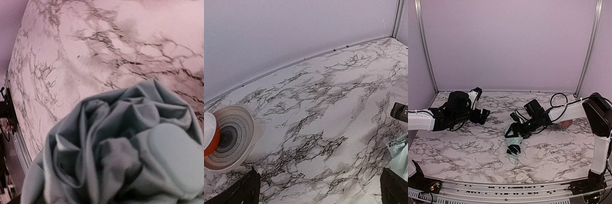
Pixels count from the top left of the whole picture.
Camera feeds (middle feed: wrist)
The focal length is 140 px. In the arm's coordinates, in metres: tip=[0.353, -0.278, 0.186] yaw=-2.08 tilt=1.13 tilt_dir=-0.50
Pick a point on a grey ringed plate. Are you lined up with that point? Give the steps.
Grey ringed plate: at (235, 134)
Spot straight below the gripper: (322, 196)
Offset right in the picture ≈ -0.213 m
Offset up in the picture ≈ 0.126 m
Picture right, in the arm's axes = (cos(yaw), sin(yaw)) = (cos(-2.08), sin(-2.08)) = (-0.487, -0.873)
Picture up, in the arm's axes = (-sin(yaw), cos(yaw)) = (0.873, -0.487)
Move = offset right * picture right + offset up * picture up = -0.213 * (-0.487, -0.873) + 0.126 * (0.873, -0.487) = (0.214, 0.125) m
New position = tip + move = (0.353, -0.278) + (0.214, 0.125) = (0.567, -0.153) m
Length of the move = sqrt(0.214^2 + 0.125^2) = 0.248 m
Lined up (within 0.02 m)? 0.248 >= 0.02, so no
